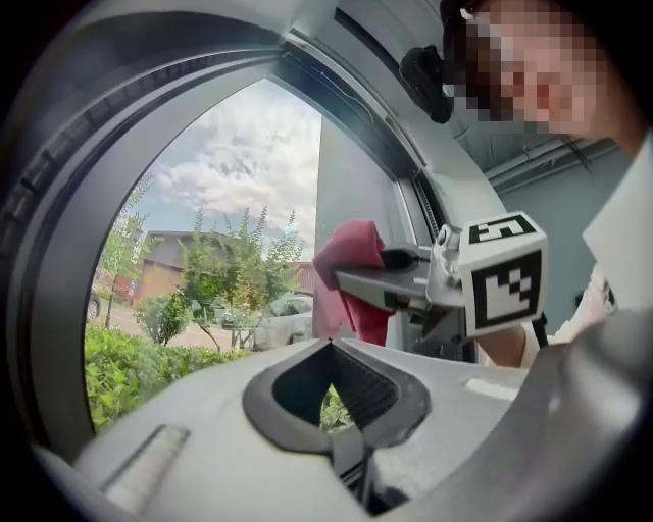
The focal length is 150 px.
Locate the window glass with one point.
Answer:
(224, 236)

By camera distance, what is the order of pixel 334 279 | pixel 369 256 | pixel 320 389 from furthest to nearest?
pixel 334 279
pixel 369 256
pixel 320 389

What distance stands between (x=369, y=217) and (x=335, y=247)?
73.1cm

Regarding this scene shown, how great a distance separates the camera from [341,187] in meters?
1.123

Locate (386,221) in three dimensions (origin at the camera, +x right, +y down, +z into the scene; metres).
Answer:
(0.289, -0.195, 0.711)

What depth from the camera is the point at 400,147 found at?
50.0 centimetres

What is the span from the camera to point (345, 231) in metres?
0.145

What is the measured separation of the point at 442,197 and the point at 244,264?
2298 mm

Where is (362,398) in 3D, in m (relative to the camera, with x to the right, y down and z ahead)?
(0.021, 0.079, 0.071)

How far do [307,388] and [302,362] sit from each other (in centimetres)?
2.0

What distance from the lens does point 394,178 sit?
2.169ft

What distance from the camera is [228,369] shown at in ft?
0.200

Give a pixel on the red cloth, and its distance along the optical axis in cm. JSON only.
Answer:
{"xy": [353, 246], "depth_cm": 14.6}

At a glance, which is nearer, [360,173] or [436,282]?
[436,282]

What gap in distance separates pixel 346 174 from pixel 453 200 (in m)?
0.823

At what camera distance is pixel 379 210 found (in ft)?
2.503

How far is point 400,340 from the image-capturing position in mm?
509

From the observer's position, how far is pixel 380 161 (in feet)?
1.914

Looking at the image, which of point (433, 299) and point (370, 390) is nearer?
point (370, 390)
